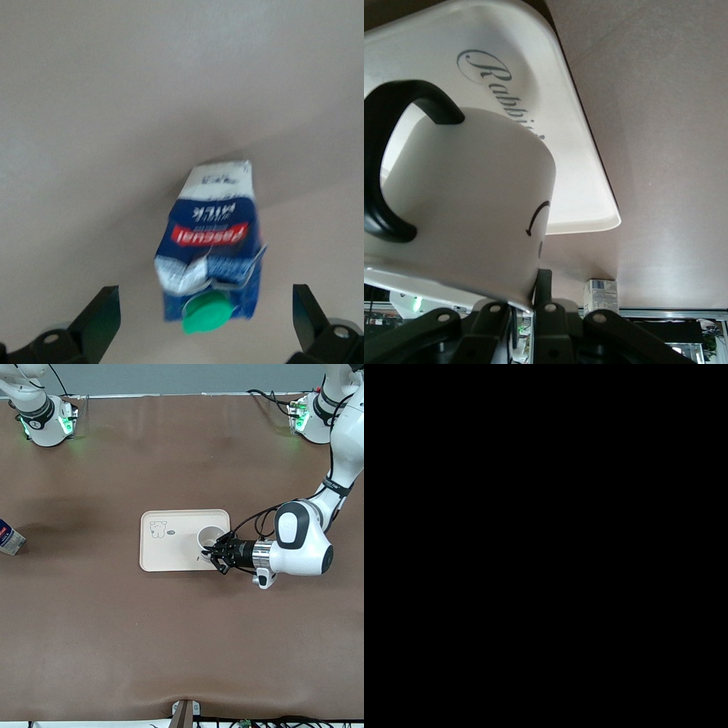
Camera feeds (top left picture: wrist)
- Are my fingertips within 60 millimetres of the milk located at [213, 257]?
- Yep.
